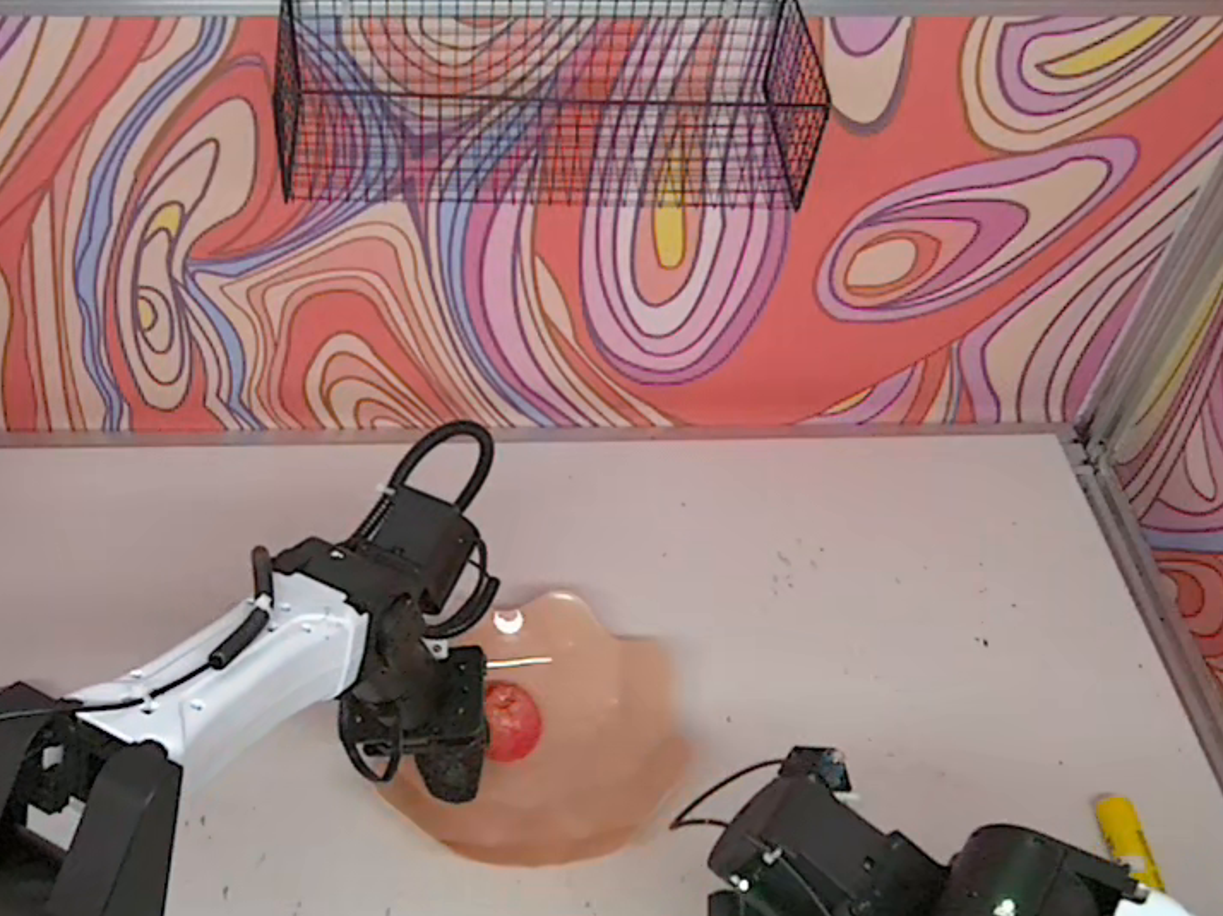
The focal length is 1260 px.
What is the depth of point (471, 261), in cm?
113.5
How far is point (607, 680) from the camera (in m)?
1.02
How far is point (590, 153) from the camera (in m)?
1.06
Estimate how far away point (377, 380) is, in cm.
123.1
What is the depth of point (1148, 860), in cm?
93.4
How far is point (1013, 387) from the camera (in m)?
1.27
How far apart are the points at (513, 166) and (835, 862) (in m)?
0.70
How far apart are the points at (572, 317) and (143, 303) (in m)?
0.40
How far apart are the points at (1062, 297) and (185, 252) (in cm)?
81.4
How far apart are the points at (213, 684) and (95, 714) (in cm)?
6.1
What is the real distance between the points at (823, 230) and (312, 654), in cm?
71.0
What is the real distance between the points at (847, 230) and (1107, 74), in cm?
22.8
